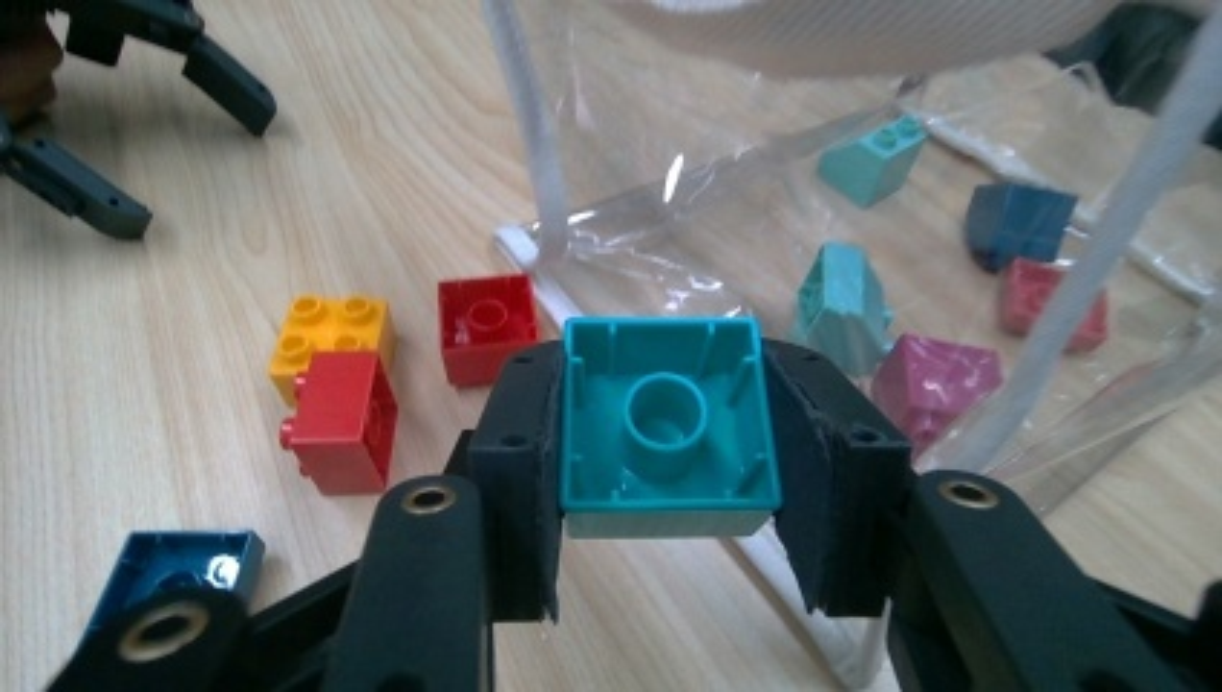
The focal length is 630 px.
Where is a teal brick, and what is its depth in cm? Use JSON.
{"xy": [664, 419], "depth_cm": 9.7}
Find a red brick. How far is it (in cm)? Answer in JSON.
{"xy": [479, 330], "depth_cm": 20.3}
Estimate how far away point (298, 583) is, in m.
0.172
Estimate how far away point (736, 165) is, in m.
0.305
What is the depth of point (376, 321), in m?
0.207
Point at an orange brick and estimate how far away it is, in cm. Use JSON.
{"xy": [338, 338], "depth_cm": 19.7}
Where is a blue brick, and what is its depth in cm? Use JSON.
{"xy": [177, 566], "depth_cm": 16.3}
